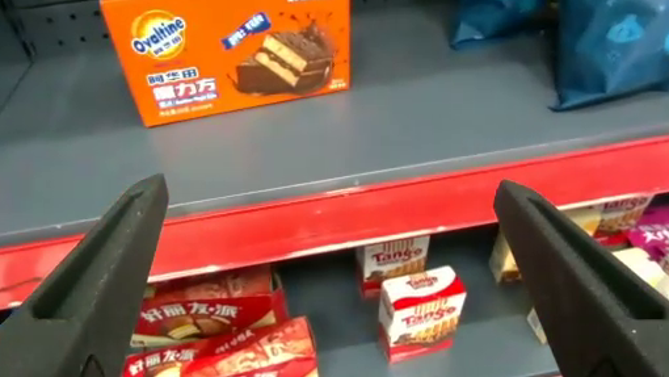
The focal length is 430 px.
[INFO] d(the spot at (222, 89), the orange wafer box near (230, 46)): 0.036 meters
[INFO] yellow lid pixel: not in the image
